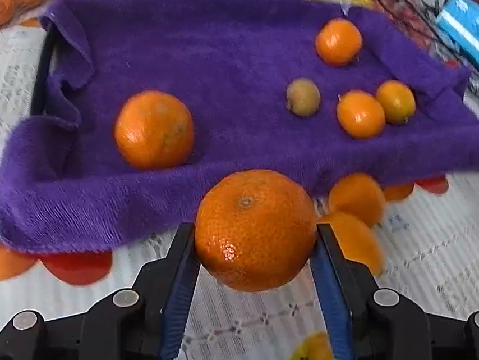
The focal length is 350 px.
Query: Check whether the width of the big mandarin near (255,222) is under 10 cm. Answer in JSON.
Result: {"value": true}
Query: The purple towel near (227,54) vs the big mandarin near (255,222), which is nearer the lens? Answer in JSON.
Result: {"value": "big mandarin"}
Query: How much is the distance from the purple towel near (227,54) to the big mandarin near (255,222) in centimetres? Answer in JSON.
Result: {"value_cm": 21.0}
